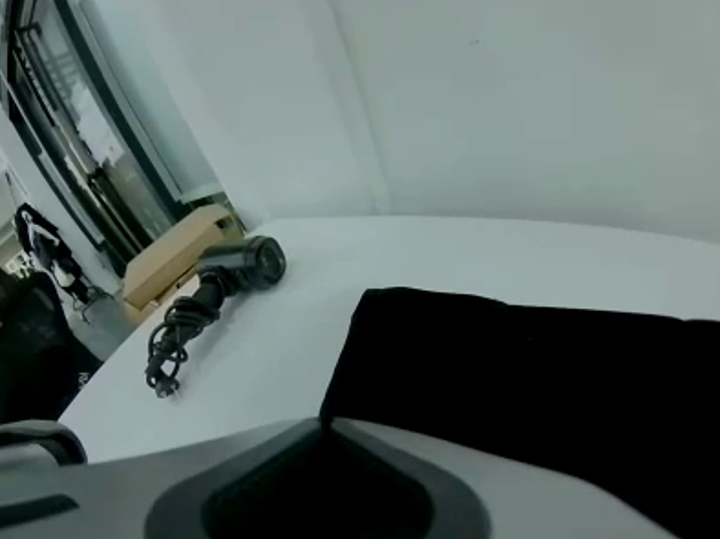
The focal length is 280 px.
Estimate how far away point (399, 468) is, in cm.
7.2
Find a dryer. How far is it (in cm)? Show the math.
Location: (231, 271)
Edge pixels: (146, 367), (269, 236)
Apparent span = √((269 - 146)² + (367 - 236)²) = 180 px
Real span ≈ 21.8 cm
Distance = focal length · real span / apparent span = 280 · 21.8 / 180 = 33.9 cm
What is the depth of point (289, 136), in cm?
45.2
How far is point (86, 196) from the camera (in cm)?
200.2
